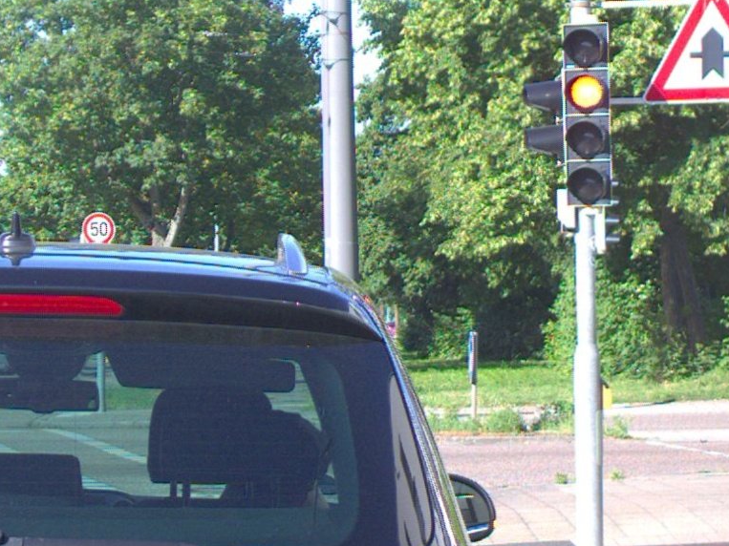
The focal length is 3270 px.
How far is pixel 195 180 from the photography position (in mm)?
78676

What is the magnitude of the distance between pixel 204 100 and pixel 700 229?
19.9 m

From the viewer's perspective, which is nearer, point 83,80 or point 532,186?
point 532,186

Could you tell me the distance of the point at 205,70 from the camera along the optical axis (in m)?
67.6

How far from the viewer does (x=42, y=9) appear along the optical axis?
223ft

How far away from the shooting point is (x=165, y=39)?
6600cm

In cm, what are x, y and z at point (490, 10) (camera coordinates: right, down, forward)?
(187, -386, 4889)

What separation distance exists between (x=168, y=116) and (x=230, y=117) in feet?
8.50

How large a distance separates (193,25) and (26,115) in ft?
14.0

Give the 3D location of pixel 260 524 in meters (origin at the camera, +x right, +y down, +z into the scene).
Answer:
(-0.15, 0.37, 4.80)

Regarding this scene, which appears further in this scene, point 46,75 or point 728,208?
point 46,75

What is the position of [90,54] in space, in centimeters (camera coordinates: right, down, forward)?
(-566, -448, 6761)

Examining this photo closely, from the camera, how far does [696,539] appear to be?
21785mm

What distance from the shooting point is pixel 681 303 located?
56.7 metres

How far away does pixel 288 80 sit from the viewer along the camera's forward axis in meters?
68.2

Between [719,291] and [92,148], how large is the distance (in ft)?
70.5

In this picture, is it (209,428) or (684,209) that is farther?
(684,209)

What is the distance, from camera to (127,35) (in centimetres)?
6604

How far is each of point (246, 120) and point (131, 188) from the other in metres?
3.07

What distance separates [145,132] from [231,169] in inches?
81.4

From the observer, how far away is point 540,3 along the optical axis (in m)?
49.3

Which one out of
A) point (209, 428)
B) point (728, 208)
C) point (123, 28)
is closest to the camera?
point (209, 428)

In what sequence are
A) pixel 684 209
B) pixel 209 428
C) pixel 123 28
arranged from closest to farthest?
pixel 209 428 → pixel 684 209 → pixel 123 28
